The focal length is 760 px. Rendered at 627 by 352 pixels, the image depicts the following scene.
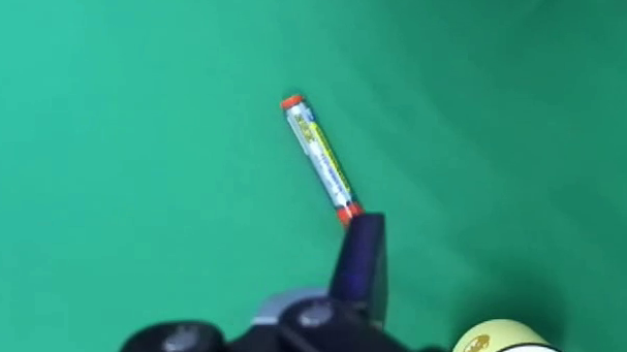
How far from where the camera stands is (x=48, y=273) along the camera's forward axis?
0.600 meters

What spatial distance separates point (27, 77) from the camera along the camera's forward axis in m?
0.586

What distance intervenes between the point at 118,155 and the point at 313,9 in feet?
0.589

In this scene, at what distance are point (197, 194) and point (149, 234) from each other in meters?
0.046

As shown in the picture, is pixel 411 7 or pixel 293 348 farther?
pixel 411 7

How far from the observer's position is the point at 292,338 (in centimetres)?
11.4

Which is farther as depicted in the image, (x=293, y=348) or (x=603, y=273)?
(x=603, y=273)

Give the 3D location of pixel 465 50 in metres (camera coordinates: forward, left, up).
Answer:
(0.588, -0.120, 0.100)

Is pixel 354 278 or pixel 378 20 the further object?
pixel 378 20

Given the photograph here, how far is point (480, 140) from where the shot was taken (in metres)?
0.594

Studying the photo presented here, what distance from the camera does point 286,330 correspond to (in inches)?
4.55

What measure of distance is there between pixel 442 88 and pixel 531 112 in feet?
0.249

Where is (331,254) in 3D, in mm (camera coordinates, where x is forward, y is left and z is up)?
(601, -15, -61)

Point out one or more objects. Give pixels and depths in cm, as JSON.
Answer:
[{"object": "marker", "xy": [323, 157], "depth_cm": 57.9}, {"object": "cup", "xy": [498, 338], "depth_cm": 55.1}]

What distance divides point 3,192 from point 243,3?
0.218 meters

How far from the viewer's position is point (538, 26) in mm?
587

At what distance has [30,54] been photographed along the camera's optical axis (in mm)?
585

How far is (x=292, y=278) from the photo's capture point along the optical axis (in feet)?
1.976
